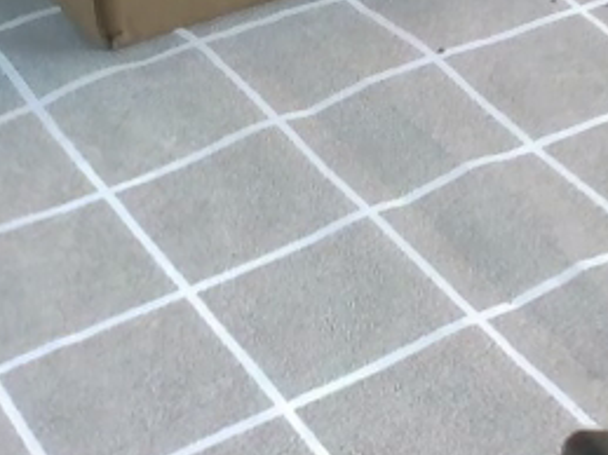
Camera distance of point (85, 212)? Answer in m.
0.33 meters
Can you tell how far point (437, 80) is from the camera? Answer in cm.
37 centimeters
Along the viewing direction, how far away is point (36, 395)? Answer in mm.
284 millimeters
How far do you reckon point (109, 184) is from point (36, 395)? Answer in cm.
7 centimeters
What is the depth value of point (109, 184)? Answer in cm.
33 centimeters
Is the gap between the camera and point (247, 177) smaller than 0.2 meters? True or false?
false
